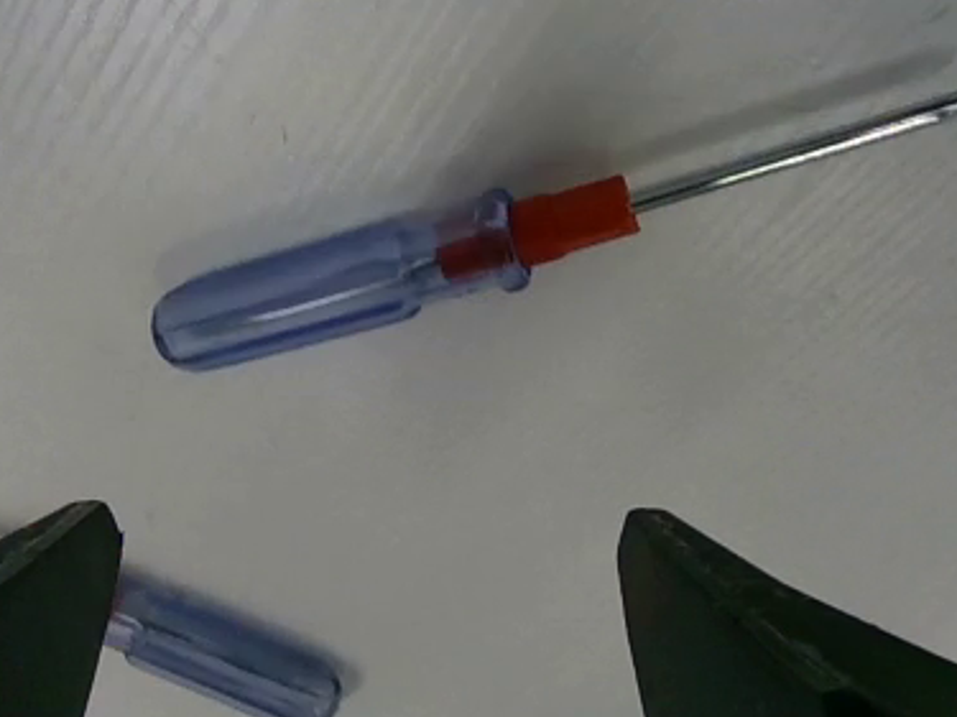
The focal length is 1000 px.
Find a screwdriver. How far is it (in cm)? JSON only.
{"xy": [363, 279], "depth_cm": 20.4}
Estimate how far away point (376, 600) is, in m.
0.264
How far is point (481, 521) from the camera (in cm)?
24.5
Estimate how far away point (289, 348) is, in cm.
22.1
